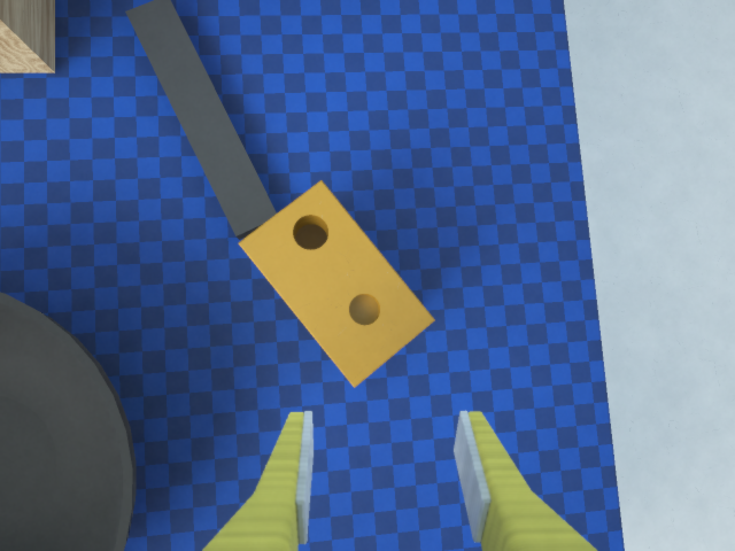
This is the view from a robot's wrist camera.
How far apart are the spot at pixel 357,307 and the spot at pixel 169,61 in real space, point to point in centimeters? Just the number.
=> 13.7
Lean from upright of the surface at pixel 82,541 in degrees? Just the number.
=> 48
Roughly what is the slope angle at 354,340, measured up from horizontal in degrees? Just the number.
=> 0
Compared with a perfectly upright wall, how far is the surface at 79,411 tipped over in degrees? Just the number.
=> 57
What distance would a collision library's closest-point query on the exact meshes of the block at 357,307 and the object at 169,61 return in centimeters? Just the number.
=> 0.9
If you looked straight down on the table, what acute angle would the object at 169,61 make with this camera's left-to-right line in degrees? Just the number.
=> 63
